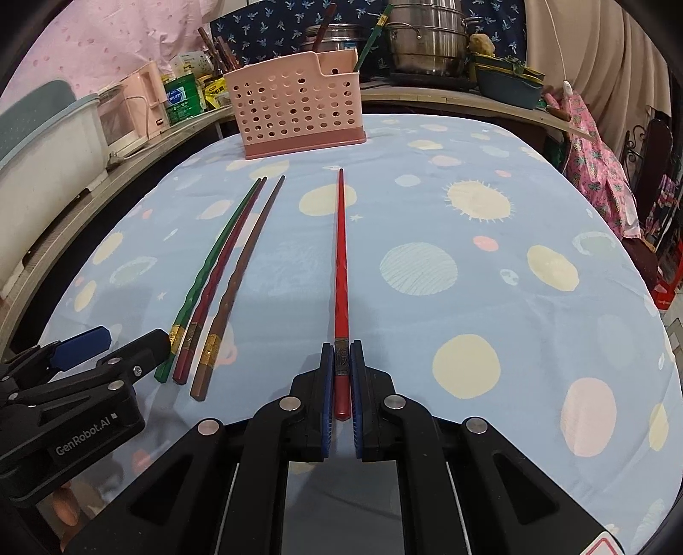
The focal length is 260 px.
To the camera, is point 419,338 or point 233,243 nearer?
point 419,338

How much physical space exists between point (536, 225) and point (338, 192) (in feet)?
0.599

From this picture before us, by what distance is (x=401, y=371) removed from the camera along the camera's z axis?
0.121m

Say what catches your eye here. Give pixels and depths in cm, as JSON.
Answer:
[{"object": "red chopstick", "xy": [340, 256], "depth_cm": 17.2}]

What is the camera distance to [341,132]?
0.325 metres

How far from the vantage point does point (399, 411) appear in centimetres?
7.0

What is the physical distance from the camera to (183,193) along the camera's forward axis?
0.310 m

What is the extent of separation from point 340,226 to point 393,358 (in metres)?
0.110

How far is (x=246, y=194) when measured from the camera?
10.43 inches

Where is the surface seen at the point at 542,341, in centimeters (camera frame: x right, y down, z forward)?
(11.2, 3.1, 11.5)

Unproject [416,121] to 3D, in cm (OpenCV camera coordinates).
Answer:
(13.3, -30.1, 40.3)

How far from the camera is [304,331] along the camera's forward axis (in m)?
0.142

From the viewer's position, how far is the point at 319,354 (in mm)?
132

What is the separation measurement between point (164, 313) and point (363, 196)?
0.628ft

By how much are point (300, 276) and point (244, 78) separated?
309mm

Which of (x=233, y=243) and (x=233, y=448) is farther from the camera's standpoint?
(x=233, y=243)

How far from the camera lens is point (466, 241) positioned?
0.174 m

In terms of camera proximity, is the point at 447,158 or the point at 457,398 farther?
the point at 447,158
